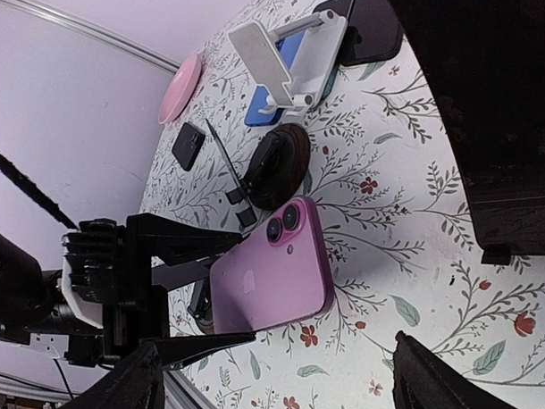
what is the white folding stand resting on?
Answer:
a blue object on the table
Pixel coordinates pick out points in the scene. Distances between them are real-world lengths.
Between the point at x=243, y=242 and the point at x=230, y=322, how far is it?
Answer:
About 2.5 inches.
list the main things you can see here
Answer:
pink phone, black gripper, folding stand, floral tablecloth, pink dish
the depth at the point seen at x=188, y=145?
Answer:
The point seen at x=188, y=145 sits about 21.1 inches away.
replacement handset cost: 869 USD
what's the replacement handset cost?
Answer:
869 USD
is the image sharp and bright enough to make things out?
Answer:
Yes, it's evenly lit and mostly clear, though a bit soft and low-res.
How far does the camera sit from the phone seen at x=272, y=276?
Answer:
The depth is 7.3 inches.
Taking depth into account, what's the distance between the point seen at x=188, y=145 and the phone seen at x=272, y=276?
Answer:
16.3 inches or so.
